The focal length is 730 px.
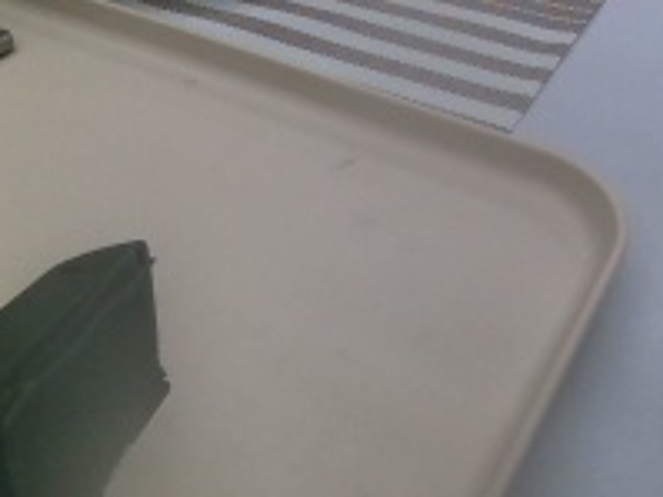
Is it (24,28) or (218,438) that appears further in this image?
(24,28)

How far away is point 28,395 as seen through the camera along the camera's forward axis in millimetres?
65

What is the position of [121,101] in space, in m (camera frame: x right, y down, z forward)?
(-0.074, -0.053, 0.266)

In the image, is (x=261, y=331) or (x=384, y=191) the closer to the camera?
(x=261, y=331)

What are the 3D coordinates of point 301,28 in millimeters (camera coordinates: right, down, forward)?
(-12, -93, 306)

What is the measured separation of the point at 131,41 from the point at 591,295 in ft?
0.676

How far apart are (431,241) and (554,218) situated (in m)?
0.039

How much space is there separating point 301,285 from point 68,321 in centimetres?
12.5

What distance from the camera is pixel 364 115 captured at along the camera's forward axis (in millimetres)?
248

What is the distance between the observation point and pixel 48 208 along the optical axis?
22.5 cm

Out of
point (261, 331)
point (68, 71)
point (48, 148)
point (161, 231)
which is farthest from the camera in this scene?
point (68, 71)

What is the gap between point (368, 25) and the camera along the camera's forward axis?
0.307 metres

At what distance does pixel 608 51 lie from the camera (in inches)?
11.28

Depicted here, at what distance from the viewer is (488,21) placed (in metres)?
0.307

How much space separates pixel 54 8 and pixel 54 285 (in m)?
0.267

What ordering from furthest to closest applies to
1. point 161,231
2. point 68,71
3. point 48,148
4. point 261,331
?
point 68,71, point 48,148, point 161,231, point 261,331

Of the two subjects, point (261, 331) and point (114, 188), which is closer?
point (261, 331)

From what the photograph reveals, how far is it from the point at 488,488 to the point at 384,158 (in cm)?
11.8

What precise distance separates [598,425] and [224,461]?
0.281 ft

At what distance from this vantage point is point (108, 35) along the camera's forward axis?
11.72 inches

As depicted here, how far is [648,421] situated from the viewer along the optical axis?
16.5 cm

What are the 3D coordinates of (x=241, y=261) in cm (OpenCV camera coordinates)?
(-2.4, 0.4, 20.6)

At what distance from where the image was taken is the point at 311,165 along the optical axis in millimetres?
234
